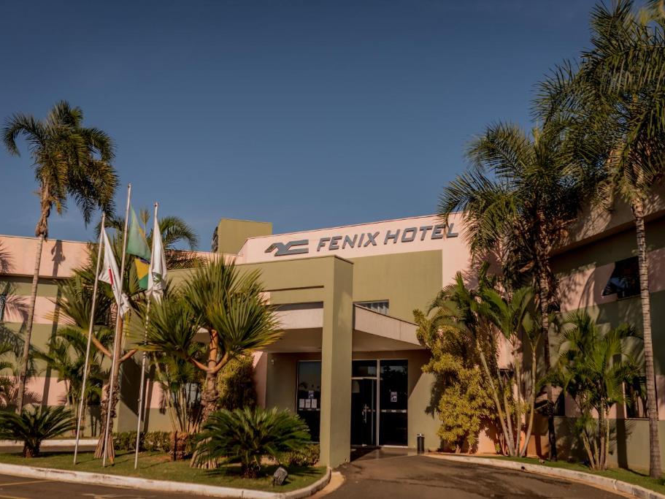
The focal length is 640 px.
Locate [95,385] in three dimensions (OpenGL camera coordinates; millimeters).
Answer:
(-8876, -5098, -23968)

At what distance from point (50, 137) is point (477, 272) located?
1622 centimetres

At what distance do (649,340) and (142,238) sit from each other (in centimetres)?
1224

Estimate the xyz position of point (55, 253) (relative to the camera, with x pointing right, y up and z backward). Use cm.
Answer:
(-1106, -18, -2549)

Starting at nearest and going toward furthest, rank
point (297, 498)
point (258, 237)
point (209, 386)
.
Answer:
point (297, 498) → point (209, 386) → point (258, 237)

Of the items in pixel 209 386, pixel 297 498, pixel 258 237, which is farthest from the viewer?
pixel 258 237

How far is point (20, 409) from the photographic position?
72.5 ft

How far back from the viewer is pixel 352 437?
909 inches

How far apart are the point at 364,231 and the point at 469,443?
882 cm

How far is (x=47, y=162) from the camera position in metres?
22.9

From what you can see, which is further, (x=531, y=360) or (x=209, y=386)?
(x=531, y=360)

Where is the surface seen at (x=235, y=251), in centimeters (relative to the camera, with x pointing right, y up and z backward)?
(-463, -11, -3043)

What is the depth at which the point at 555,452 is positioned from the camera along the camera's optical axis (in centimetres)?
1824

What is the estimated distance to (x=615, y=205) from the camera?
57.0 ft

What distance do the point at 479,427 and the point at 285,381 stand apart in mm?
7589

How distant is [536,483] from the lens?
47.3ft

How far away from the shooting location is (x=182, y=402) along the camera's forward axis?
2314cm

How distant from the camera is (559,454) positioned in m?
19.4

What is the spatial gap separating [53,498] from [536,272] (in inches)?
563

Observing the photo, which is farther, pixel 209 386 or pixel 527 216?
pixel 527 216

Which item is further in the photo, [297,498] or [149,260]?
[149,260]

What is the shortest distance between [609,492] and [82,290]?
48.7ft

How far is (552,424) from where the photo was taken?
1843 cm
